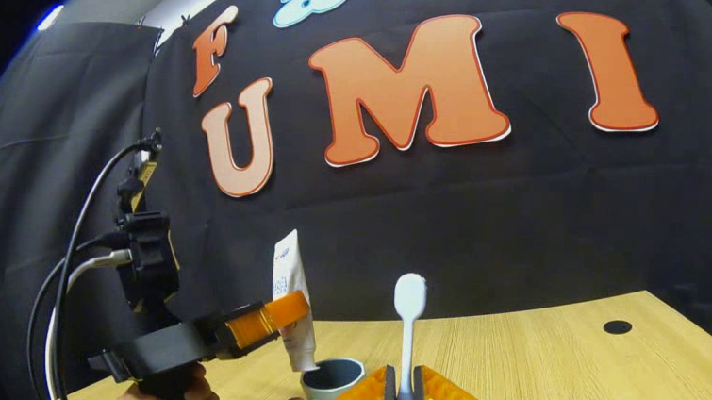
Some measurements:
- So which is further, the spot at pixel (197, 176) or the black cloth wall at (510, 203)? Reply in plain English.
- As for the spot at pixel (197, 176) and the black cloth wall at (510, 203), the farther away is the spot at pixel (197, 176).
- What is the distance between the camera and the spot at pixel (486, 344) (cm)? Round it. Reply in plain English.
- The distance between the lens and the spot at pixel (486, 344) is 40 cm.
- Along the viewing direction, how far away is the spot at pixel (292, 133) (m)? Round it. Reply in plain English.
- The spot at pixel (292, 133) sits 0.66 m from the camera.
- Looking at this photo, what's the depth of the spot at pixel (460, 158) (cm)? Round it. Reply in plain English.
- Looking through the camera, the spot at pixel (460, 158) is about 51 cm away.
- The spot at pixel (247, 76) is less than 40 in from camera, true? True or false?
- True.
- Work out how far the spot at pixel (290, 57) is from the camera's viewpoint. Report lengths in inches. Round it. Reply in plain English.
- The camera sees the spot at pixel (290, 57) at a depth of 26 in.
